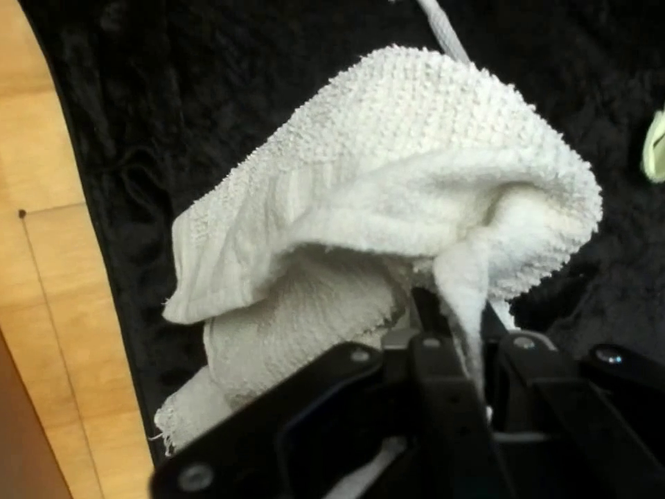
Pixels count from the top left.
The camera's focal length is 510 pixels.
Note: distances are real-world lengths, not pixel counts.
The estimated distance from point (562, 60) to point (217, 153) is 27.3 cm.
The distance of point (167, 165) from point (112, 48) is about 8.7 cm.
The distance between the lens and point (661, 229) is 40.3 cm.
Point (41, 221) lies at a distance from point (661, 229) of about 47.2 cm.
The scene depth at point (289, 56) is 37.1 cm.
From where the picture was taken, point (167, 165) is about 36.4 cm away.
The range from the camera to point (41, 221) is 36.5 cm.
